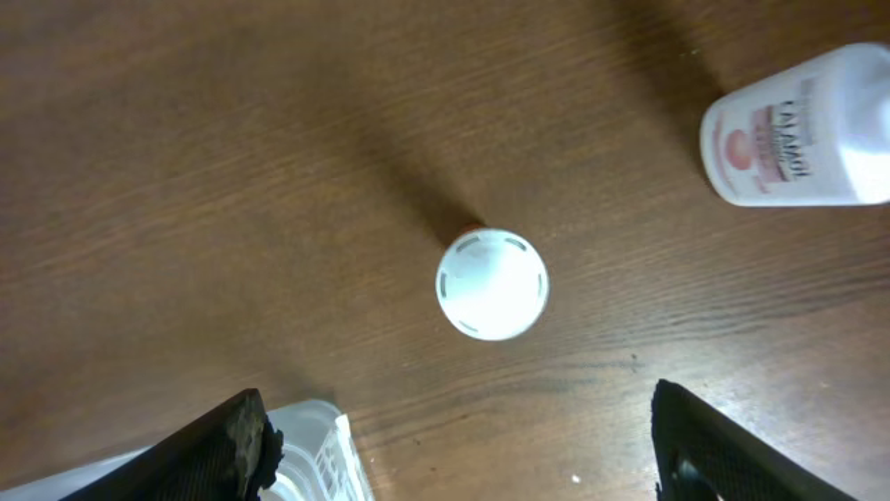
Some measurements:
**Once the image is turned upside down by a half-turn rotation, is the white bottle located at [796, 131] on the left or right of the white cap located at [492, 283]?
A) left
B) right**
A

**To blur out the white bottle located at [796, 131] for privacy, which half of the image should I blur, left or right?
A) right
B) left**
A

